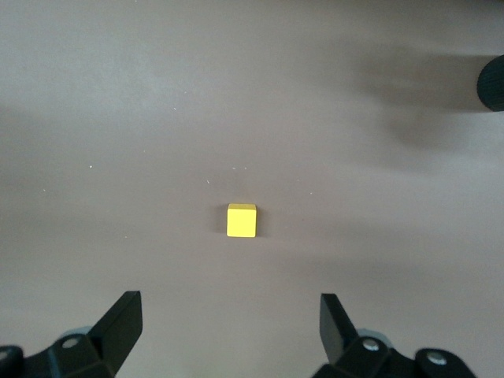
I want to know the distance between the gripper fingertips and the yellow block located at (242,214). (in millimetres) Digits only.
364
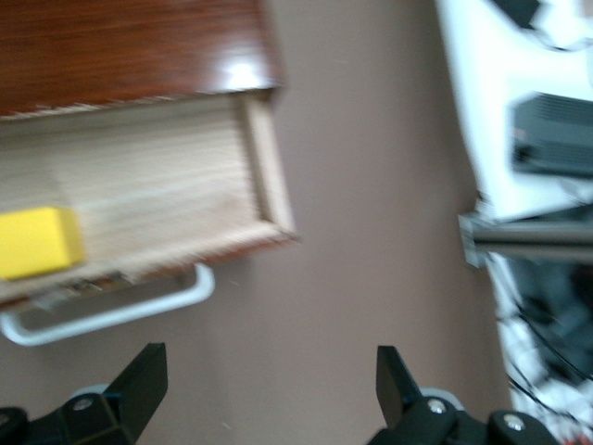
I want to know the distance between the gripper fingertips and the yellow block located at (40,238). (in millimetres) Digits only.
217
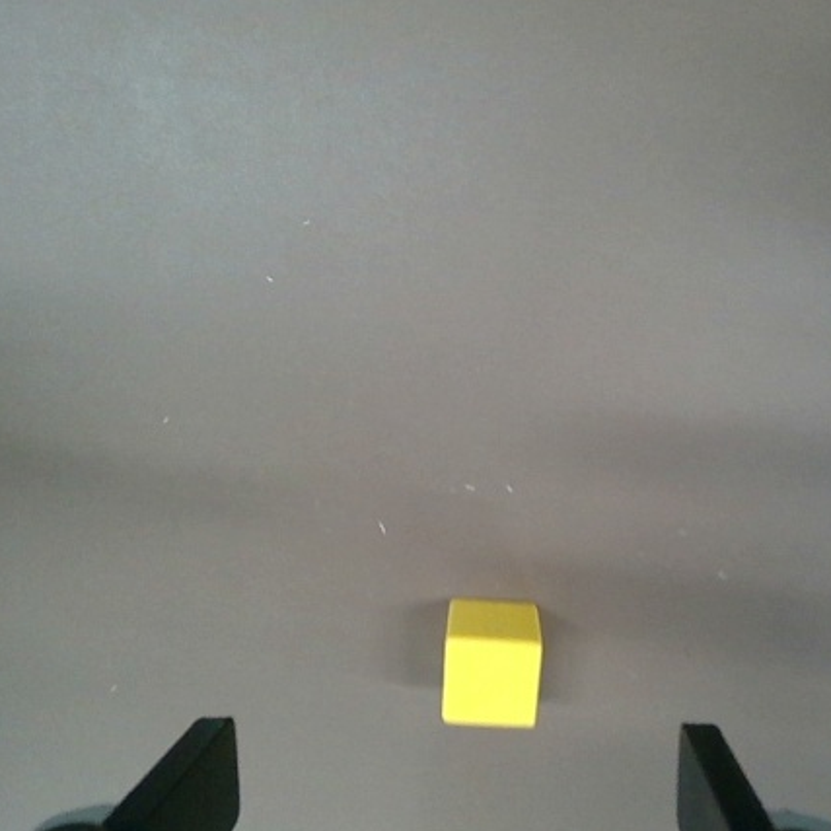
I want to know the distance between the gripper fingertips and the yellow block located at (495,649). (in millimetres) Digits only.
224
